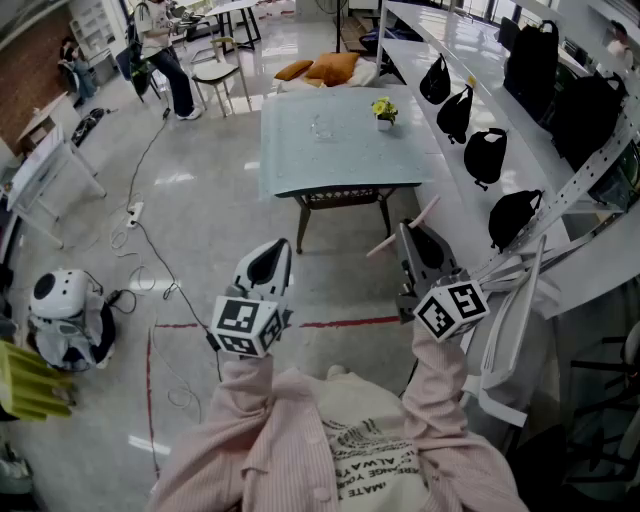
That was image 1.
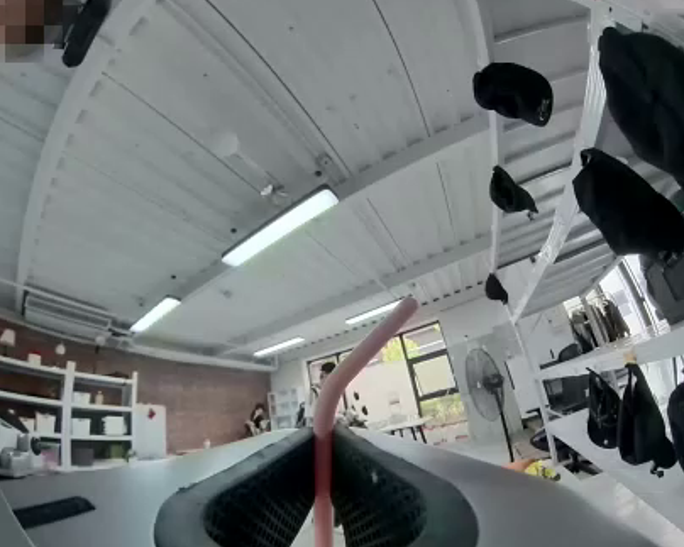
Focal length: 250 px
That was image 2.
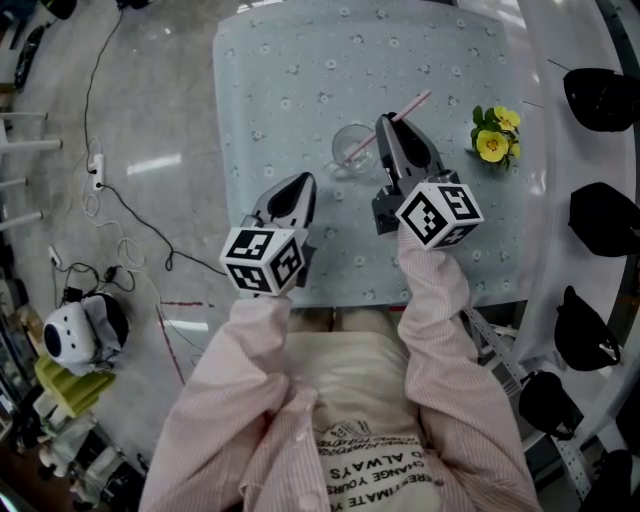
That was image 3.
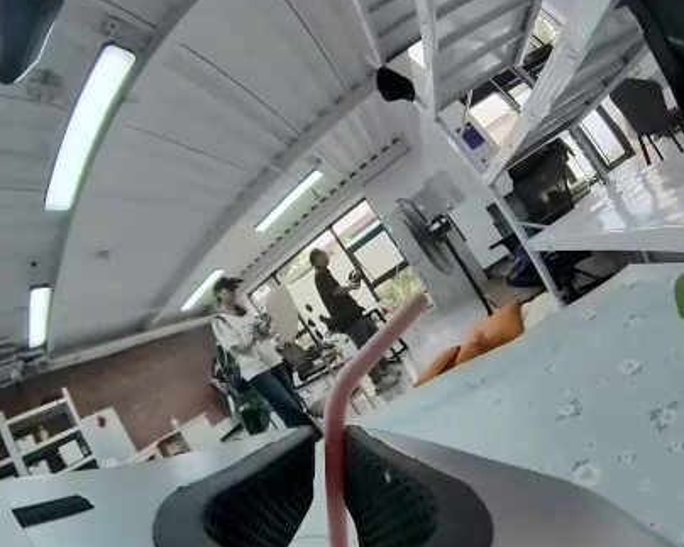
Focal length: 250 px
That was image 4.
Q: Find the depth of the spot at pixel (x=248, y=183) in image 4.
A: 3.10 metres
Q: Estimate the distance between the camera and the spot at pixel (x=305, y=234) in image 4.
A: 4.70 metres
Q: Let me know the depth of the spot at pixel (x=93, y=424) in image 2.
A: 2.28 metres
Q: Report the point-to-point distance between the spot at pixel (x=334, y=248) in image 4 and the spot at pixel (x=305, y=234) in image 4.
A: 0.59 metres
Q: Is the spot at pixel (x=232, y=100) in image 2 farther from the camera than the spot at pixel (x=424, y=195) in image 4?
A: no
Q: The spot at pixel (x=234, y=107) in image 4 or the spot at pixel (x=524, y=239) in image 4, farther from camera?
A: the spot at pixel (x=234, y=107) in image 4
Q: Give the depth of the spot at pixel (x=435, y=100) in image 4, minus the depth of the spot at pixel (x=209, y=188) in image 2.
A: -0.98 metres
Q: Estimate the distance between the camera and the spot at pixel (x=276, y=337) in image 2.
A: 4.76 metres
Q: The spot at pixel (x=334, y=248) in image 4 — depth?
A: 4.74 metres
